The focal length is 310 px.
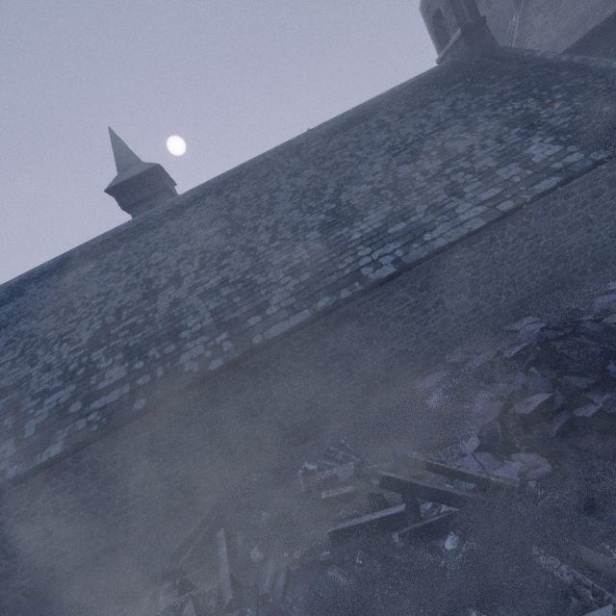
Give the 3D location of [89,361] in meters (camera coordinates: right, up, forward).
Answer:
(-6.18, -1.51, 8.73)

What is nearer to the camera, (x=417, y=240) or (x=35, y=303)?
(x=417, y=240)

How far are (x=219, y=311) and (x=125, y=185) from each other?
2020 cm

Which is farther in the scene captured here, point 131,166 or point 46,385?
point 131,166

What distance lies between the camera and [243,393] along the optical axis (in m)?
7.73

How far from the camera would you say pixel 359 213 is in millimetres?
9438

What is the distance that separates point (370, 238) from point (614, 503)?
6920 mm

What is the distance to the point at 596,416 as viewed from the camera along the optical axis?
4066 millimetres

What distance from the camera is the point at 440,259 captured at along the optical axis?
318 inches

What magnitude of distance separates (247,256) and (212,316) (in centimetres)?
226

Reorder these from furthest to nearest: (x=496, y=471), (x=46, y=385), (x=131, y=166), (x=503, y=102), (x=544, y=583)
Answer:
(x=131, y=166) > (x=503, y=102) > (x=46, y=385) > (x=496, y=471) > (x=544, y=583)

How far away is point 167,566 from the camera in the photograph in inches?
214

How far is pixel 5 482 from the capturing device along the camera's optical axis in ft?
23.1

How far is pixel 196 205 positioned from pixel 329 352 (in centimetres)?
880

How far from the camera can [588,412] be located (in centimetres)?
412

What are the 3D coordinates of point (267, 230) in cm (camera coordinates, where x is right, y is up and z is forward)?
(-134, 254, 1011)

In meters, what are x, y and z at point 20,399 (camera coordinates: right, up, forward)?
(-8.01, -2.56, 8.59)

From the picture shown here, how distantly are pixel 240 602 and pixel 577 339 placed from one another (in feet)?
22.8

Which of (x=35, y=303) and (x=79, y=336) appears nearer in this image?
(x=79, y=336)

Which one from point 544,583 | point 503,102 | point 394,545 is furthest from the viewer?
point 503,102

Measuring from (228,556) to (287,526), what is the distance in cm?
104

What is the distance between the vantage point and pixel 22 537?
737 cm

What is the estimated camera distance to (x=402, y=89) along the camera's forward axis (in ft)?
44.6
